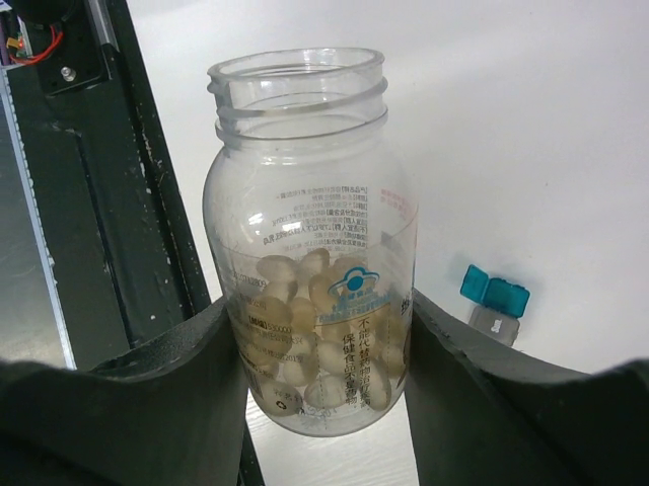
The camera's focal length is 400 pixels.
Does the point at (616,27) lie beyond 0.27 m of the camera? yes
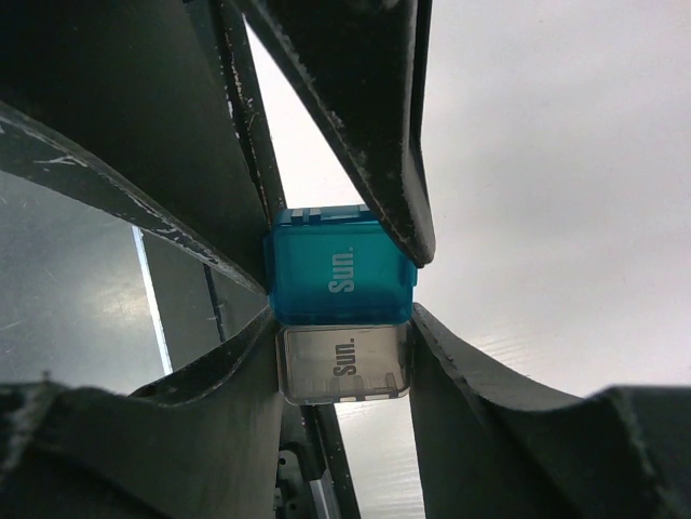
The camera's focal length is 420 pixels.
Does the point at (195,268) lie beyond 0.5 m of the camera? no
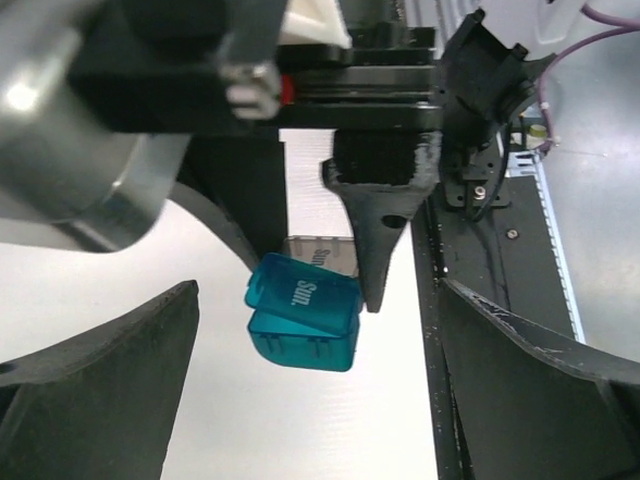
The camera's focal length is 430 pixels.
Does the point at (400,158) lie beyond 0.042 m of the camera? yes
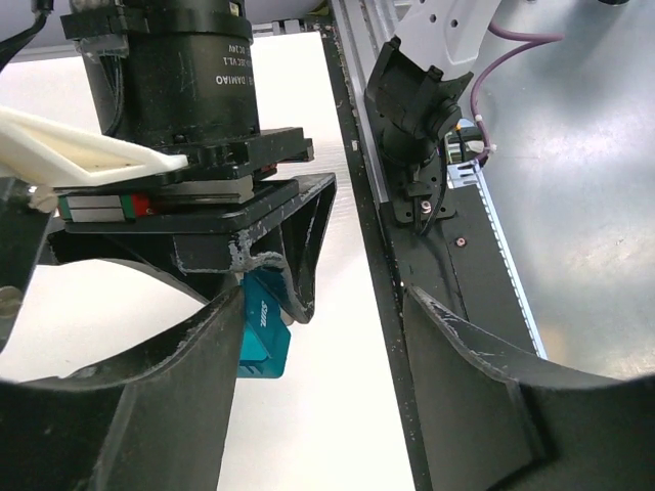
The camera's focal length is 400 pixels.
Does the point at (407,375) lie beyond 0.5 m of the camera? no
